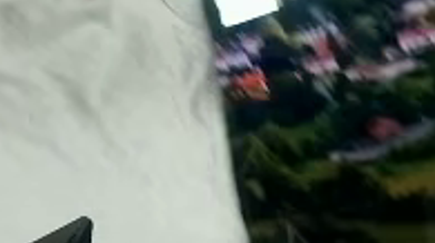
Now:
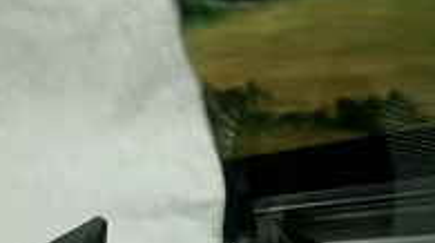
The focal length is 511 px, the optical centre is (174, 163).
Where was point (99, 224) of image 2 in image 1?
on the gripper
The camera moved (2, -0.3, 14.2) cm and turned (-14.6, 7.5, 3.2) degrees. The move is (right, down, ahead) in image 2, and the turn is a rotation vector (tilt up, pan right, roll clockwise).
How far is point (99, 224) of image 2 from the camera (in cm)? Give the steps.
In image 1: it moves with the camera, so can't triangulate
Depth by eye ~ 15.9 cm
